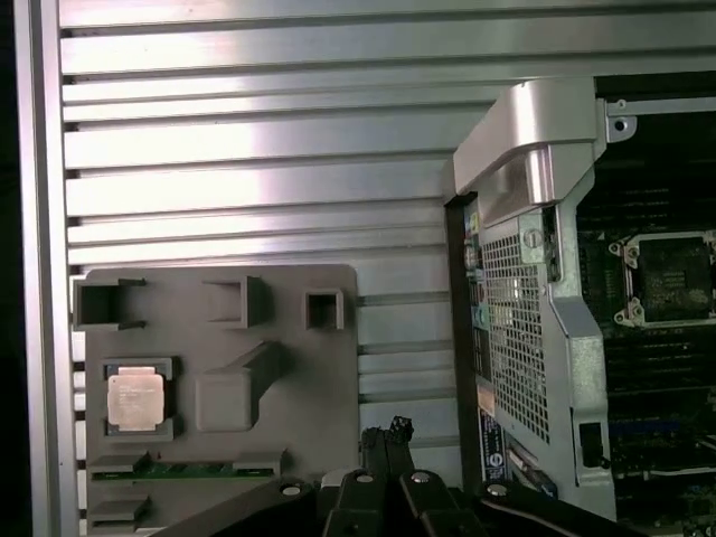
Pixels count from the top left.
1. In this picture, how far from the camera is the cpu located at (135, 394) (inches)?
Roughly 13.4 in.
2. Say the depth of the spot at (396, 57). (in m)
About 0.371 m.
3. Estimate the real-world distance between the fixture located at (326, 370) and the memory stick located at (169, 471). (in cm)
It's about 14.0 cm.
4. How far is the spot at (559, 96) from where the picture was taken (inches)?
Approximately 7.9 in.
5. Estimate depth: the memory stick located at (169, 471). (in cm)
Roughly 33.5 cm.
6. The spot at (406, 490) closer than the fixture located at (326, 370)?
Yes
